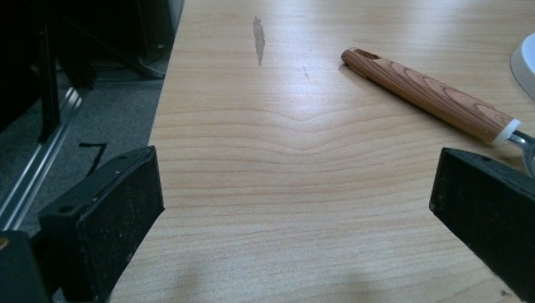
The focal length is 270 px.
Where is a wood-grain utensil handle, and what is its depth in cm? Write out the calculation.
Pixel: (461, 110)
Edges: (344, 51), (510, 134)
Span in pixels = sqrt((510 - 344)**2 + (134 - 51)**2) = 186 px
Real span ~ 12.1 cm
Depth = focal length * real span / span in pixels = 270 * 12.1 / 186 = 17.6 cm
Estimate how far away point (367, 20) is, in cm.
28.3
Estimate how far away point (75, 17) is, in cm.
110.5
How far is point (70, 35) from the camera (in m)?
1.138
